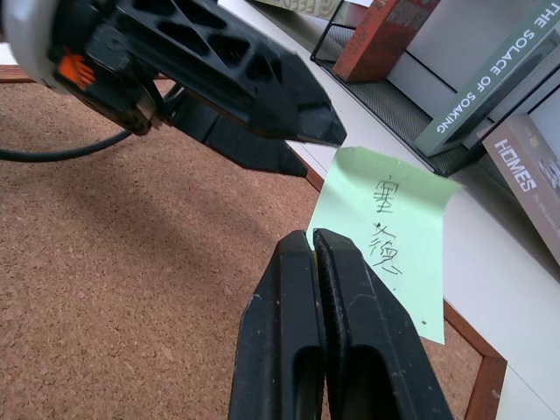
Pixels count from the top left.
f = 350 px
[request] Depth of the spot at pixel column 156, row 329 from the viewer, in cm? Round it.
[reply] 17 cm
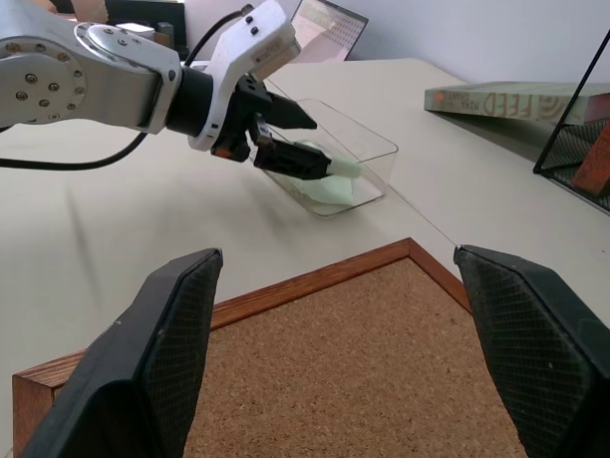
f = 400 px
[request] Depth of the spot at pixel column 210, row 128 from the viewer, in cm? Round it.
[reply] 28 cm
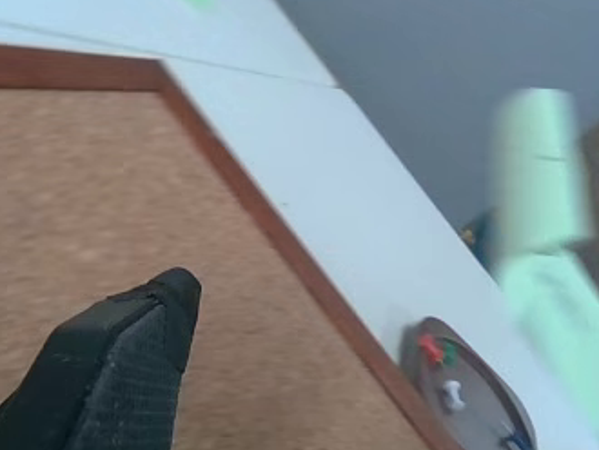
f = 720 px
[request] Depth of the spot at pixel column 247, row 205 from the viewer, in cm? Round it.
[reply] 29 cm
